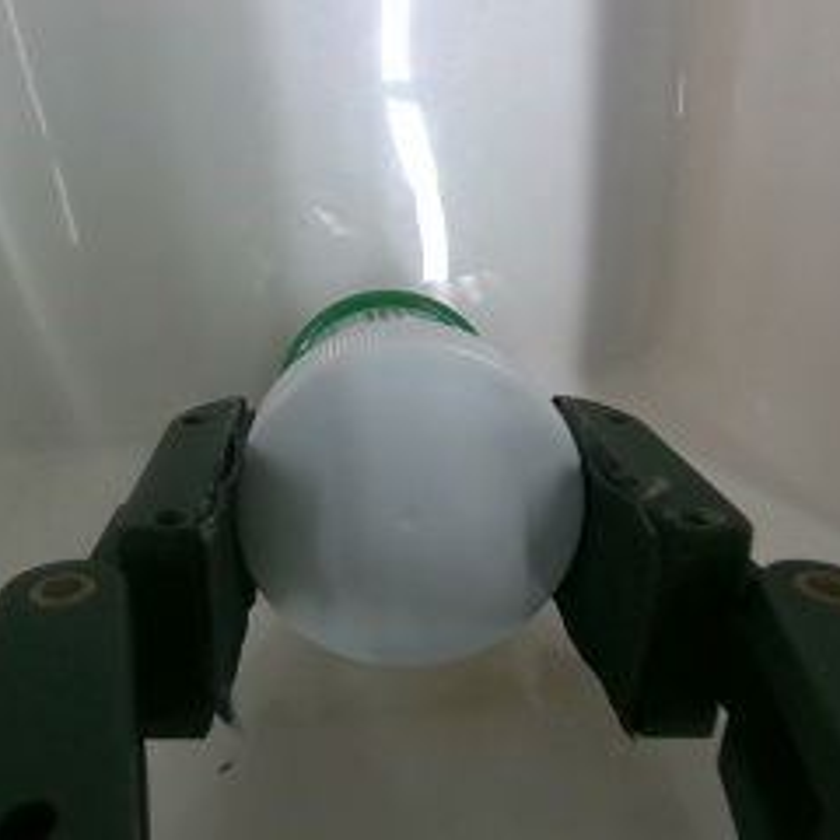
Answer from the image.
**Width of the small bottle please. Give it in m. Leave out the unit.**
0.040

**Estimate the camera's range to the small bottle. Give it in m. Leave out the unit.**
0.087

